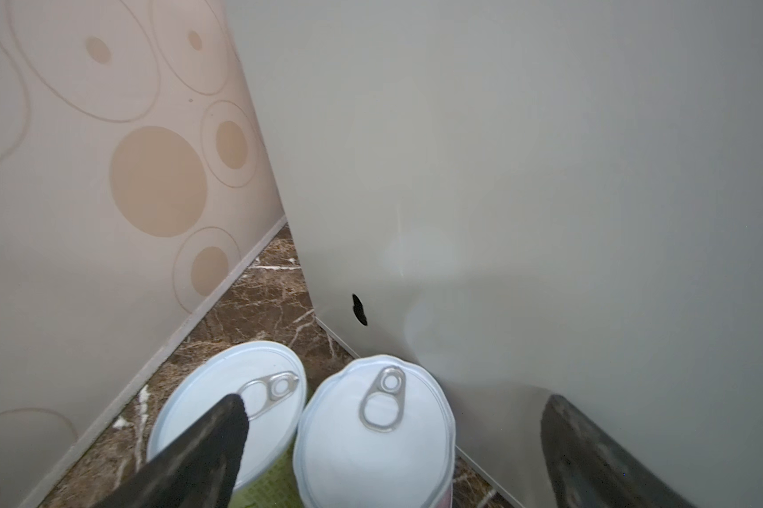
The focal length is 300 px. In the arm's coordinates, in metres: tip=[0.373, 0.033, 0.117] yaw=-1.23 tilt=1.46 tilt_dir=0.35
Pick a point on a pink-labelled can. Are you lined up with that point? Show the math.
Pink-labelled can: pixel (377, 441)
Going straight down, the gripper lands at: (399, 488)
Gap right in the image ≈ -0.010 m
Gap up in the image ≈ 0.016 m
Image right, in the arm's axes = (cos(yaw), sin(yaw)) = (cos(-1.23), sin(-1.23)) = (0.334, -0.942)
Image up, in the arm's axes = (-sin(yaw), cos(yaw)) = (0.942, 0.334)
Move = gap right × image right + gap up × image up = -0.010 × (0.334, -0.942) + 0.016 × (0.942, 0.334) = (0.012, 0.015) m
Goal = tip + move = (0.373, 0.033) + (0.012, 0.015) = (0.385, 0.048) m
Distance to move = √(0.012² + 0.015²) = 0.019 m
Lined up (within 0.02 m)? 0.019 < 0.02, so yes
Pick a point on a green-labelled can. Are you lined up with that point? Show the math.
Green-labelled can: pixel (206, 390)
Going straight down, the gripper lands at: (399, 488)
Gap right in the image ≈ -0.105 m
Gap up in the image ≈ 0.045 m
Image right, in the arm's axes = (cos(yaw), sin(yaw)) = (cos(-1.23), sin(-1.23)) = (0.334, -0.942)
Image up, in the arm's axes = (-sin(yaw), cos(yaw)) = (0.942, 0.334)
Move = gap right × image right + gap up × image up = -0.105 × (0.334, -0.942) + 0.045 × (0.942, 0.334) = (0.007, 0.114) m
Goal = tip + move = (0.373, 0.033) + (0.007, 0.114) = (0.380, 0.147) m
Distance to move = √(0.007² + 0.114²) = 0.114 m
Lined up (within 0.02 m)? 0.114 ≥ 0.02, so no
